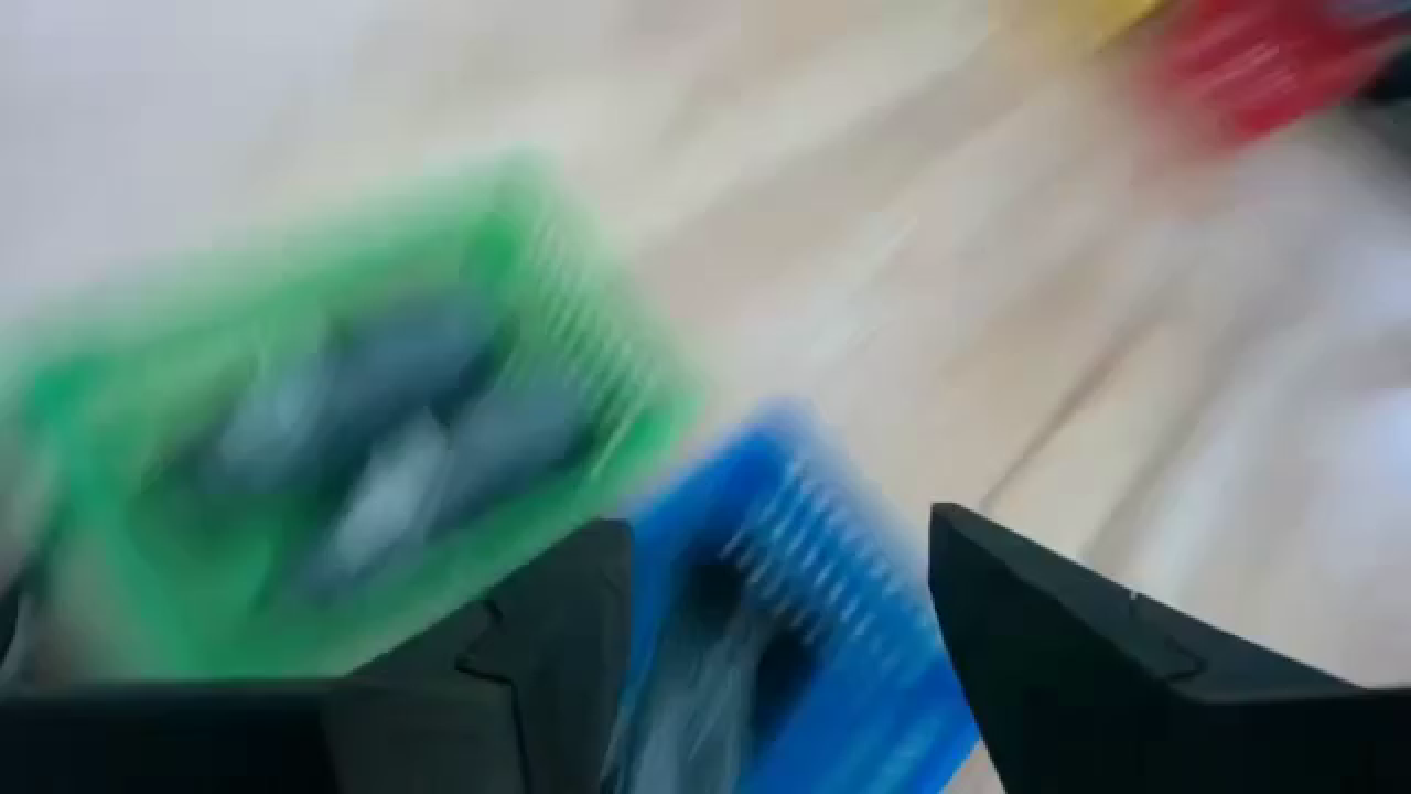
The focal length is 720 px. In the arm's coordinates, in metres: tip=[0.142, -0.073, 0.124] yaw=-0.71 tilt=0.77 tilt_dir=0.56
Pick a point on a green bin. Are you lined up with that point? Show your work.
Green bin: at (331, 442)
Where the gripper would land, going straight down: (625, 613)
Error right in the picture ~ -0.098 m
Error up in the picture ~ 0.049 m
Picture right, in the arm's axes = (cos(yaw), sin(yaw)) = (cos(-0.71), sin(-0.71)) = (0.758, -0.652)
Picture up, in the arm's axes = (-sin(yaw), cos(yaw)) = (0.652, 0.758)
Move = error right * picture right + error up * picture up = -0.098 * (0.758, -0.652) + 0.049 * (0.652, 0.758) = (-0.042, 0.101) m
New position = tip + move = (0.142, -0.073) + (-0.042, 0.101) = (0.100, 0.028) m
Length of the move = sqrt((-0.042)**2 + 0.101**2) = 0.109 m
Lined up (within 0.02 m)? 0.109 >= 0.02, so no
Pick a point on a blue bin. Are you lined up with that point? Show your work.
Blue bin: at (783, 585)
Where the gripper would land, going straight down: (625, 613)
Error right in the picture ~ 0.044 m
Error up in the picture ~ 0.006 m
Picture right, in the arm's axes = (cos(yaw), sin(yaw)) = (cos(-0.71), sin(-0.71)) = (0.758, -0.652)
Picture up, in the arm's axes = (-sin(yaw), cos(yaw)) = (0.652, 0.758)
Move = error right * picture right + error up * picture up = 0.044 * (0.758, -0.652) + 0.006 * (0.652, 0.758) = (0.037, -0.024) m
New position = tip + move = (0.142, -0.073) + (0.037, -0.024) = (0.179, -0.097) m
Length of the move = sqrt(0.037**2 + (-0.024)**2) = 0.044 m
Lined up (within 0.02 m)? 0.044 >= 0.02, so no
